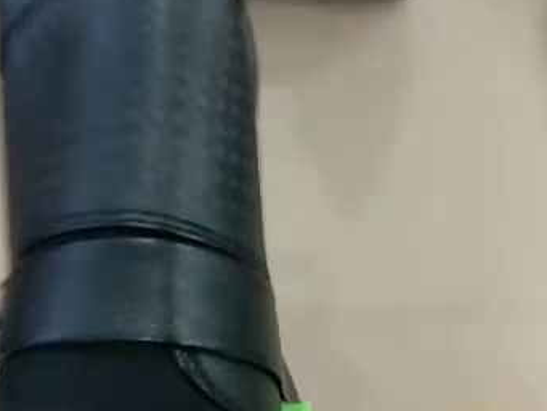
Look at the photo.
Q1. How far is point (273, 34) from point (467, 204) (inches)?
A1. Straight line: 7.7 in.

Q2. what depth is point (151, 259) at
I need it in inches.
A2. Maybe 4.4 in.

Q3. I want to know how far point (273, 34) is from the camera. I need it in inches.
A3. It's about 17.1 in away.

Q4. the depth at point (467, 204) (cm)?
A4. Roughly 42.7 cm.

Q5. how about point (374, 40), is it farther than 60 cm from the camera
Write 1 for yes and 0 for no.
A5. 0

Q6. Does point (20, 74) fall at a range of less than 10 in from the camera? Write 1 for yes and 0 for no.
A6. 1

